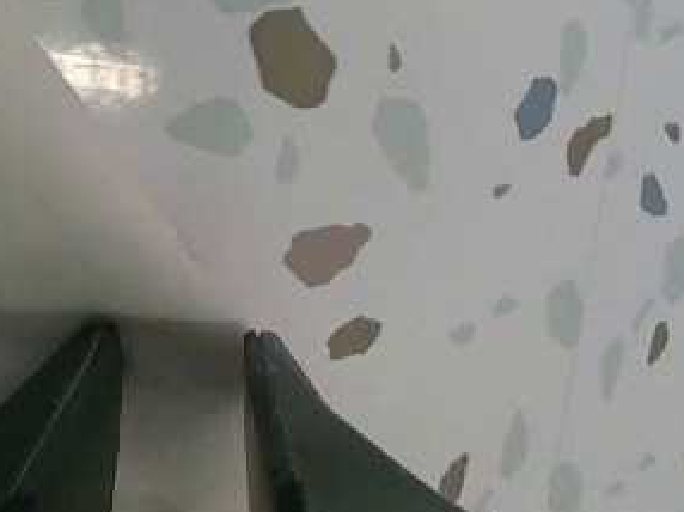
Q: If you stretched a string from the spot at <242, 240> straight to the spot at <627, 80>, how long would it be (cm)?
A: 11.8
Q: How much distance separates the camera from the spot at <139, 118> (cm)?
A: 14.9
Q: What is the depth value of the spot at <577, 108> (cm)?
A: 22.5
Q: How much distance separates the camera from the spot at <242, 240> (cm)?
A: 16.8
